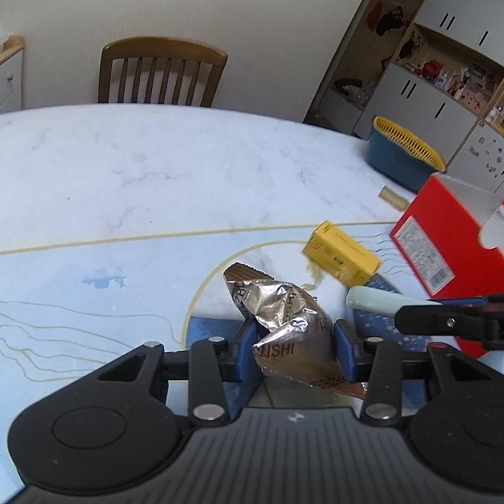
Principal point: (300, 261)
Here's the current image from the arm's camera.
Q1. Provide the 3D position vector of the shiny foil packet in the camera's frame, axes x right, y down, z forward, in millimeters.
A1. (1, 45, 133)

